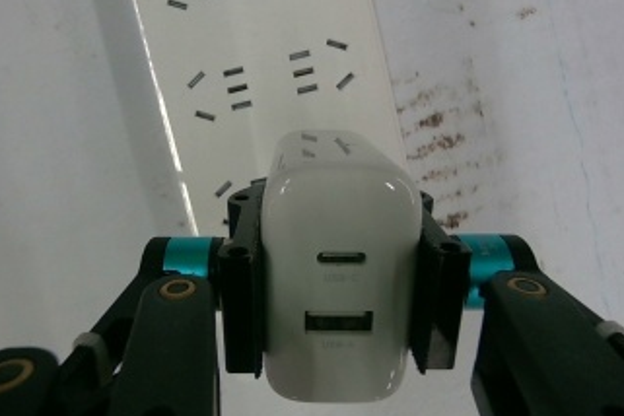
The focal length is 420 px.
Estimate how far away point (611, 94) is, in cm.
18.3
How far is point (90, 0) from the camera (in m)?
0.184
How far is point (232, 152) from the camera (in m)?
0.160
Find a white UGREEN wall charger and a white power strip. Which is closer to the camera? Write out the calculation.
White UGREEN wall charger: at (343, 199), depth ≈ 8.0 cm
White power strip: at (259, 30), depth ≈ 15.6 cm
Compare the depths: 8.0 < 15.6
Closer to the camera: white UGREEN wall charger
